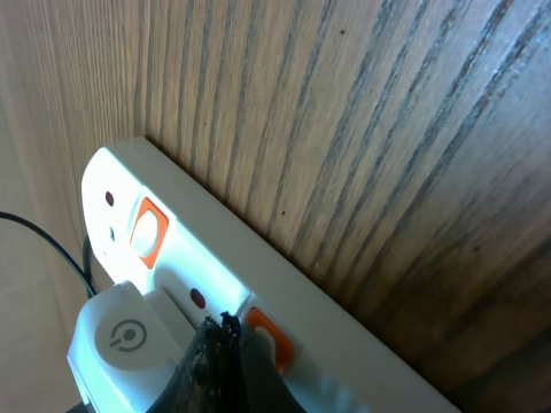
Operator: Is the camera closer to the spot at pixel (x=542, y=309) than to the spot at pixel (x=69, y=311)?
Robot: Yes.
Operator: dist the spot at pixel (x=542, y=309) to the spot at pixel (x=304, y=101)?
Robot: Close to 62 mm.
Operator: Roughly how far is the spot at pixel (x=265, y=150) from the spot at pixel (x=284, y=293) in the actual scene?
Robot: It's about 39 mm.
